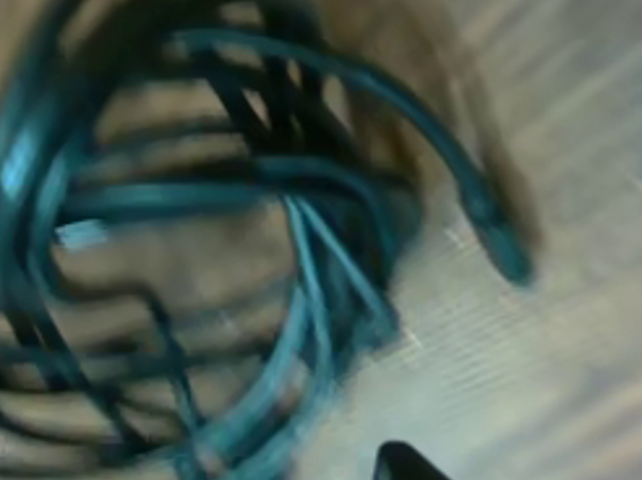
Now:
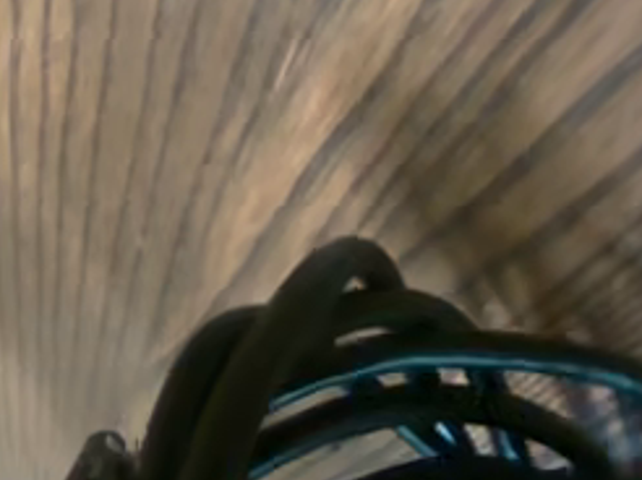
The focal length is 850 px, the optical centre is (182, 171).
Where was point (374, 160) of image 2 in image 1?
out of view
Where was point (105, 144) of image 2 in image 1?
out of view
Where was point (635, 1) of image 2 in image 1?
out of view
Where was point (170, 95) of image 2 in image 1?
out of view
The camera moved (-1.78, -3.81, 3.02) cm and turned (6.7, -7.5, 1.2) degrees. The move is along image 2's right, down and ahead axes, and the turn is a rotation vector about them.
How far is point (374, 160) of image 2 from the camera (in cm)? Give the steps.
Same point in image 1: out of view, so can't triangulate
Estimated depth ≈ 13.3 cm
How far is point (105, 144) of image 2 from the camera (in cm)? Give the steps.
Same point in image 1: out of view, so can't triangulate
Estimated depth ≈ 17.2 cm
